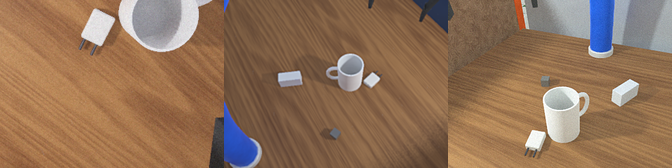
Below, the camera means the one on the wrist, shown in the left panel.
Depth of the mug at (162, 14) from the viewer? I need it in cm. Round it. The camera is 41 cm from the mug at (162, 14).
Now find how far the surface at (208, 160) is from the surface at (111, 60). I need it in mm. Around 238 mm.
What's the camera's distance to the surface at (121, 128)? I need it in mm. The camera is 467 mm from the surface at (121, 128).
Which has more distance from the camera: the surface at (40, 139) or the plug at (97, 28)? The surface at (40, 139) is the more distant one.
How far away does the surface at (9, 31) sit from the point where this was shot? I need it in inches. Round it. 16 in from the camera.
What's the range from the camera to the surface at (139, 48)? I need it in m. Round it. About 0.43 m.
